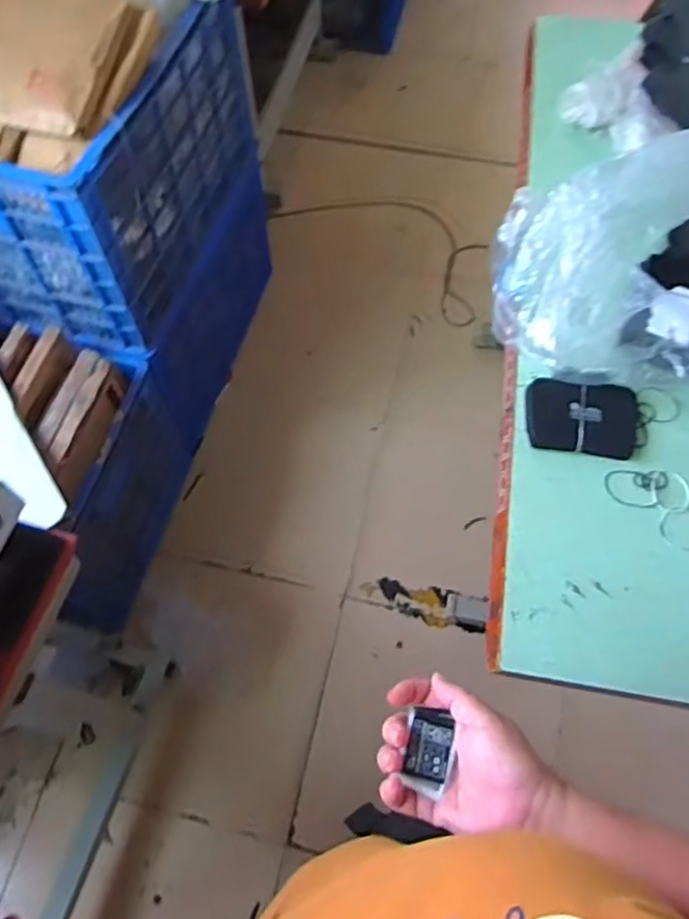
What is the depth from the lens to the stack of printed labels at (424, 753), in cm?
46.2
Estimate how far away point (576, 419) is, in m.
0.78
